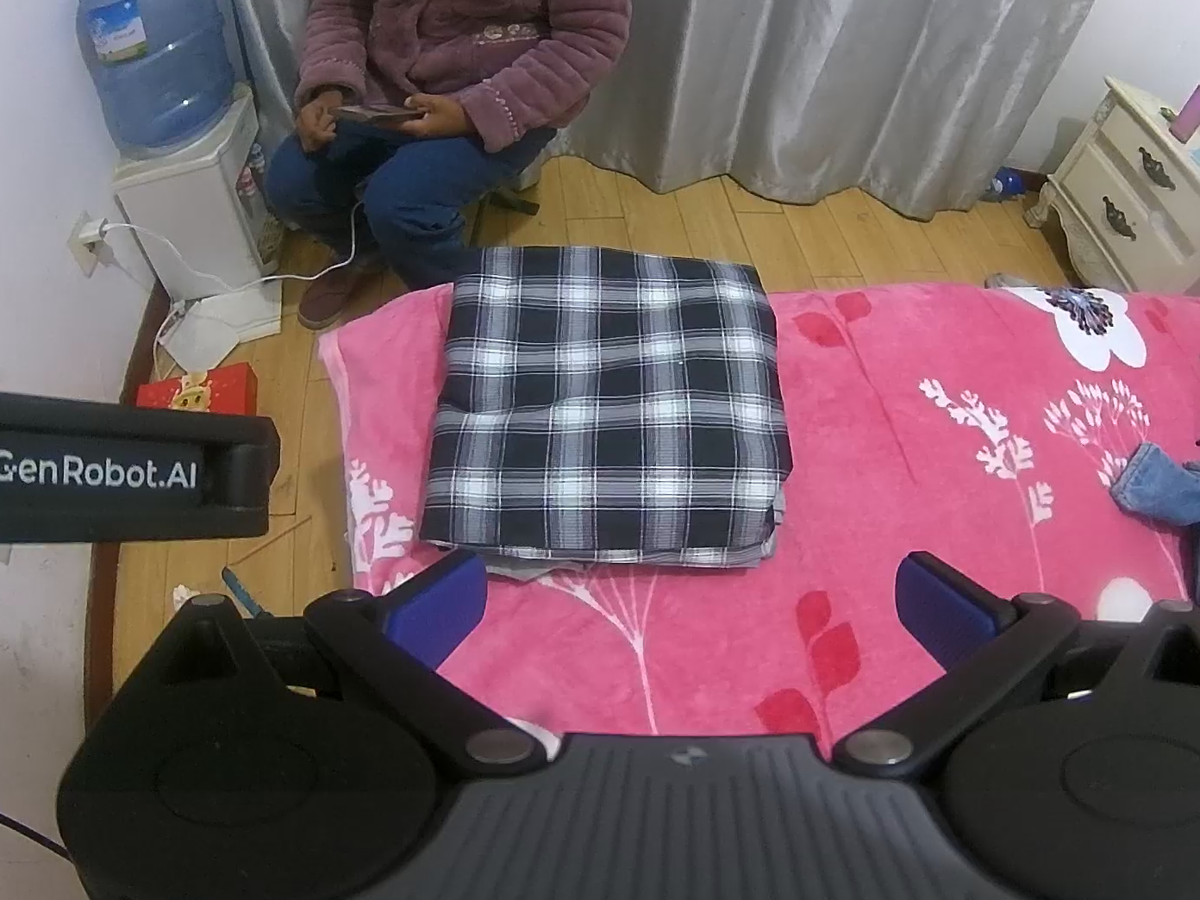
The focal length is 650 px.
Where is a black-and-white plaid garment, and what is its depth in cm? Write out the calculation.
Location: (613, 421)
Endpoints: (444, 389), (786, 430)
Size in the image = √((786 - 444)² + (430 - 389)²) = 344 px
True size ≈ 25.2 cm
Depth = focal length · true size / size in the image = 650 · 25.2 / 344 = 47.6 cm
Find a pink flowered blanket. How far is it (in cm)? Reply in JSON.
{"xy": [967, 424], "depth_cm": 60.7}
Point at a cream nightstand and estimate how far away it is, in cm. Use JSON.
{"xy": [1144, 218], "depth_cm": 125.9}
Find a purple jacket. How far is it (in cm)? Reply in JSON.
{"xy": [497, 0], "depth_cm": 71.8}
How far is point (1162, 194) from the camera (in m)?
1.185
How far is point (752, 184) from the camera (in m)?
1.462
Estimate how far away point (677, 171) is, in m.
1.390
